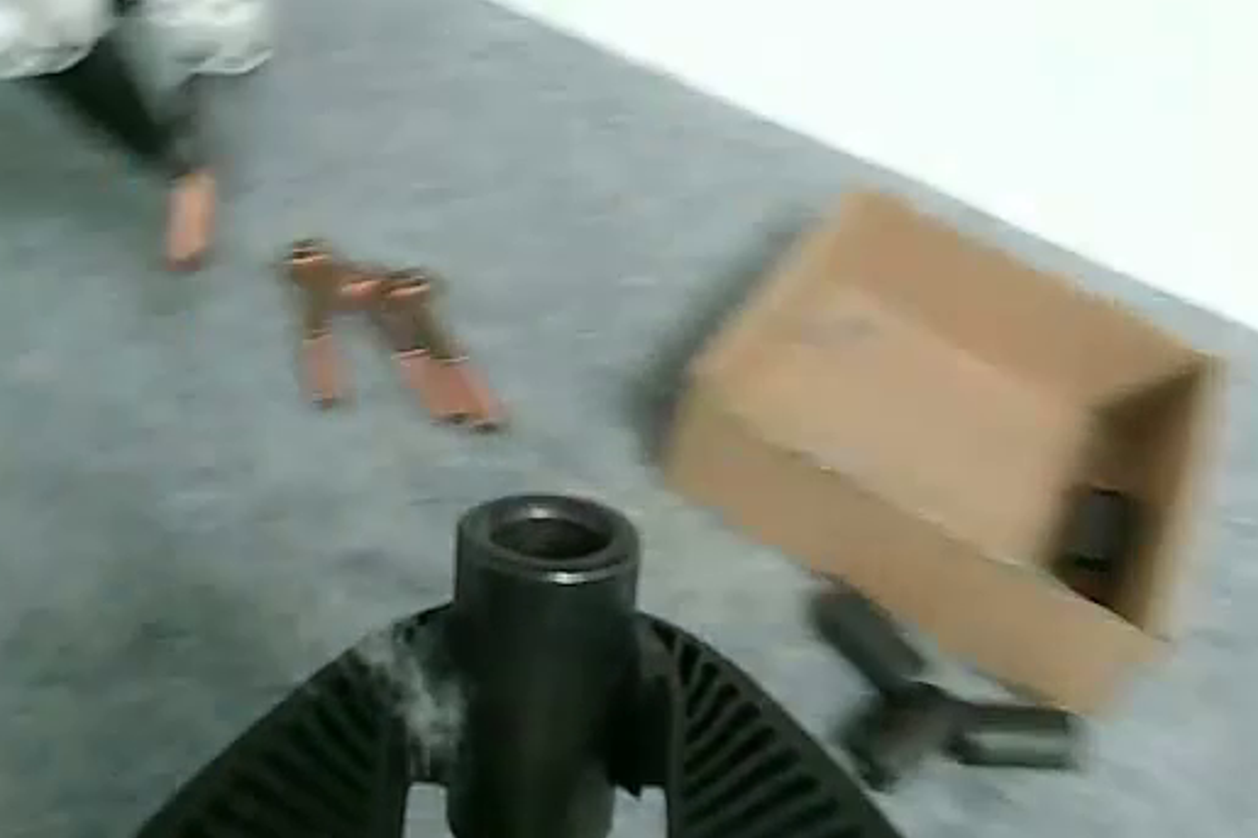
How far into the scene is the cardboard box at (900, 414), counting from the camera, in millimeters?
411 mm
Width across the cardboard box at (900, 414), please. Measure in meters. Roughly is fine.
0.15 m
